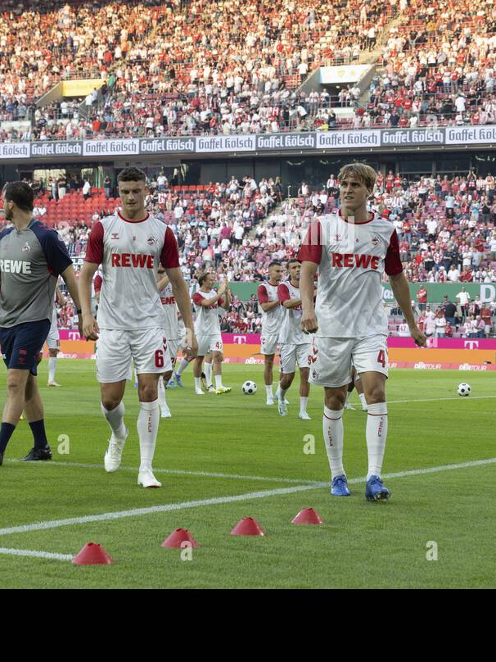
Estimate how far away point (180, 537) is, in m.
7.094
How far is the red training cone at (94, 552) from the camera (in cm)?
657.0
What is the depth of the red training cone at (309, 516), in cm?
811.7
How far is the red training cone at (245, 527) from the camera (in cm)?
765.2
